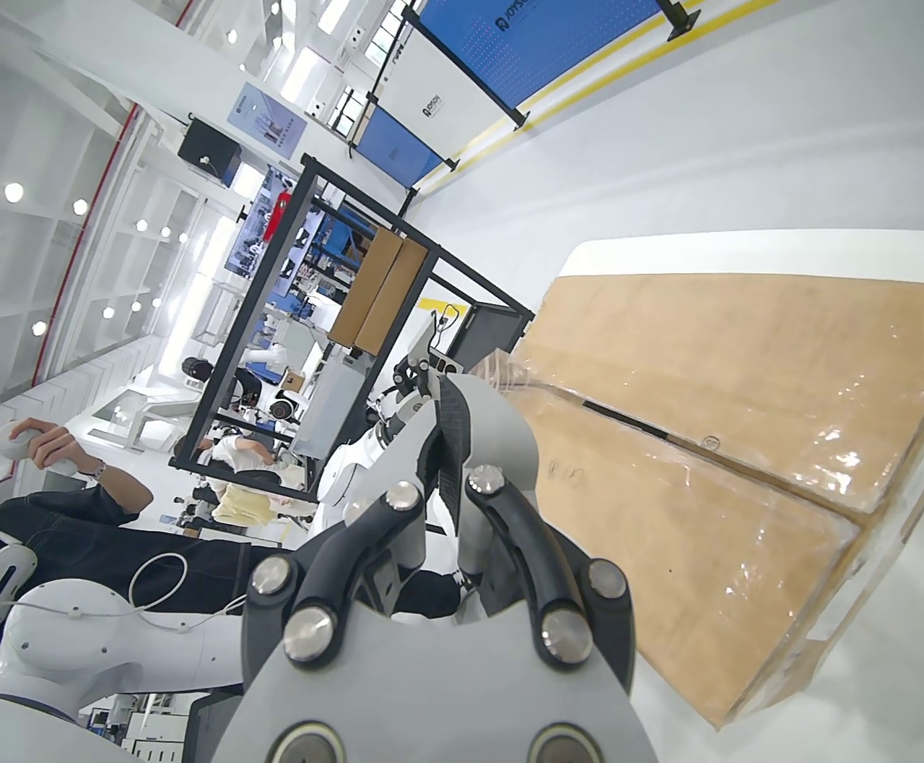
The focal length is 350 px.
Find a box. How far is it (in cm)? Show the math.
Position in the image: (383, 253)
Opposite edges: (338, 343), (392, 233)
Span in the image = √((392 − 338)² + (343 − 233)²) = 123 px
Real span ≈ 29.4 cm
Distance from the camera = focal length × real span ÷ span in the image = 350 × 29.4 ÷ 123 = 83.7 cm
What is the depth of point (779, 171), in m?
0.85
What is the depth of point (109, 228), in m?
3.54
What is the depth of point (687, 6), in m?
1.36
